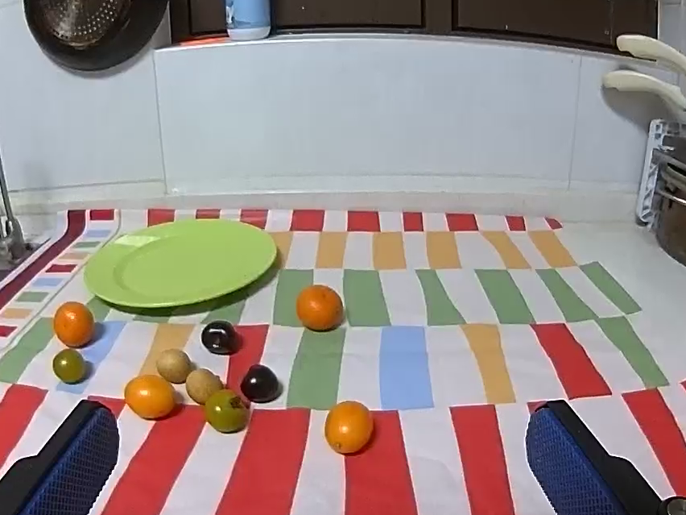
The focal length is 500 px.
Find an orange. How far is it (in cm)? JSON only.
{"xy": [349, 424], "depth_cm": 29.8}
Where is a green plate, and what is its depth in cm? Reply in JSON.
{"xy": [188, 259], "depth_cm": 56.1}
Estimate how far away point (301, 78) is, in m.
0.613
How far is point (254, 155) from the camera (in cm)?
66.0
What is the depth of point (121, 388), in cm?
36.0
